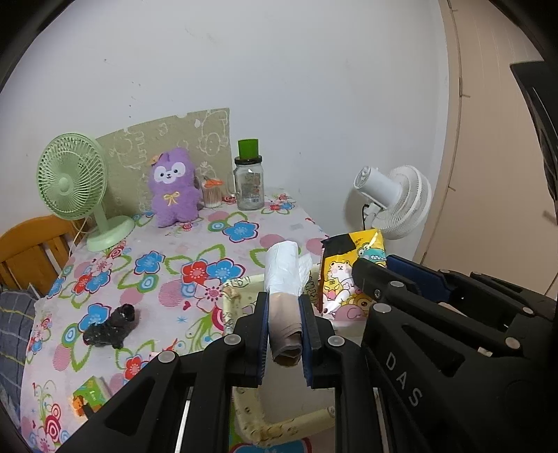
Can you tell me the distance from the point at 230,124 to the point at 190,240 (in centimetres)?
36.4

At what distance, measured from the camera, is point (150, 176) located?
490 mm

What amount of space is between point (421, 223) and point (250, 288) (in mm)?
1200

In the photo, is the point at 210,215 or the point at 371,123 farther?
the point at 371,123

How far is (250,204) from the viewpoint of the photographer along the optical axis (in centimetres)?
55.8

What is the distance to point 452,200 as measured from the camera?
83.3 cm

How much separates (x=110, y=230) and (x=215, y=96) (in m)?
0.48

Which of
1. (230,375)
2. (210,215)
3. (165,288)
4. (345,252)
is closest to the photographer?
(230,375)

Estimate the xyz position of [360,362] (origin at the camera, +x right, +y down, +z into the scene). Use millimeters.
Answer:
(26, 40, 60)

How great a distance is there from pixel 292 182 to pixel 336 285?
63.5 cm

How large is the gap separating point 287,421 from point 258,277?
0.14 m

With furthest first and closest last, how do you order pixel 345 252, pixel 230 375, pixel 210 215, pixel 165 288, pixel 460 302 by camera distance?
1. pixel 210 215
2. pixel 165 288
3. pixel 345 252
4. pixel 460 302
5. pixel 230 375

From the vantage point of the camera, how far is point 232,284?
8.30 inches

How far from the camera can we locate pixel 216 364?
60mm

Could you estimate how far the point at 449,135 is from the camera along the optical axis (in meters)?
0.73

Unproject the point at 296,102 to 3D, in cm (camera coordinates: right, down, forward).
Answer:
(4.9, -44.6, 57.3)

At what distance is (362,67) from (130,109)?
0.78 meters

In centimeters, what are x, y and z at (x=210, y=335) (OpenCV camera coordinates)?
(-9.6, 12.6, 26.3)

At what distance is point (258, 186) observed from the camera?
0.54 meters

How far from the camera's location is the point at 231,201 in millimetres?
627

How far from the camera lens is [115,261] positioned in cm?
39.0

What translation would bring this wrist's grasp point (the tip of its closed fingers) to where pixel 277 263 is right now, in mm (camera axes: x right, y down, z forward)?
(-3, -22, 9)

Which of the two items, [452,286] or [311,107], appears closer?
[452,286]

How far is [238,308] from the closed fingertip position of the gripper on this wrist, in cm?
9.8

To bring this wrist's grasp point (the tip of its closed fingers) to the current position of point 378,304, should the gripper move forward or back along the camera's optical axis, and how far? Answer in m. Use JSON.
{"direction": "back", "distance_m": 0.056}

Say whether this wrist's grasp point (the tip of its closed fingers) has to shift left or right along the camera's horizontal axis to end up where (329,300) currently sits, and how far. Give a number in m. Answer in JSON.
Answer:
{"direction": "right", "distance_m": 0.031}

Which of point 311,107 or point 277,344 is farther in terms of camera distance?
point 311,107
